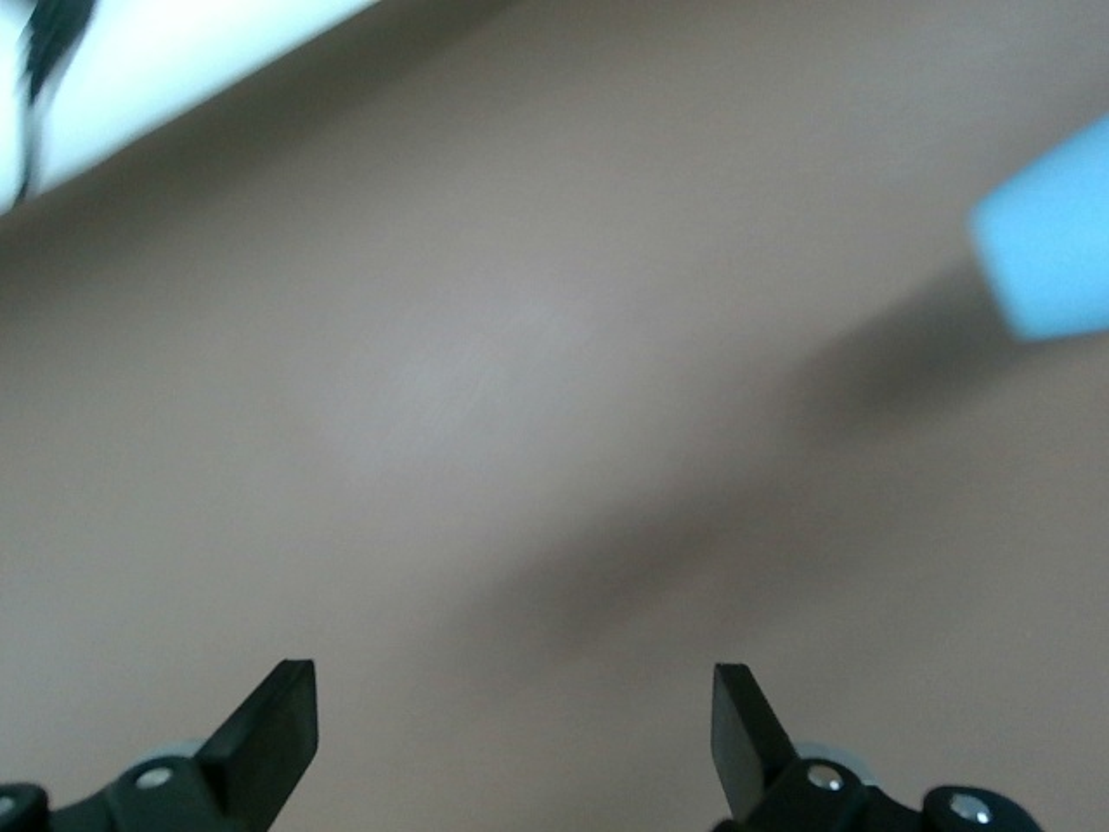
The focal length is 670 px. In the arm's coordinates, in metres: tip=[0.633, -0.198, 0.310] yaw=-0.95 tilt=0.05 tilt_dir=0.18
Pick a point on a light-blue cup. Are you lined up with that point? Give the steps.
Light-blue cup: at (1042, 226)
Going straight down, the gripper lands at: (536, 497)
Error right in the image ~ 0.227 m
Error up in the image ~ 0.140 m
Image right, in the arm's axes = (cos(yaw), sin(yaw)) = (cos(-0.95), sin(-0.95)) = (0.582, -0.813)
Image up, in the arm's axes = (-sin(yaw), cos(yaw)) = (0.813, 0.582)
Move = error right * image right + error up * image up = 0.227 * (0.582, -0.813) + 0.140 * (0.813, 0.582) = (0.246, -0.103) m
Target = tip + move = (0.633, -0.198) + (0.246, -0.103) = (0.879, -0.301) m
Distance to move = sqrt(0.246**2 + (-0.103)**2) = 0.267 m
Lined up (within 0.02 m)? 0.267 >= 0.02, so no
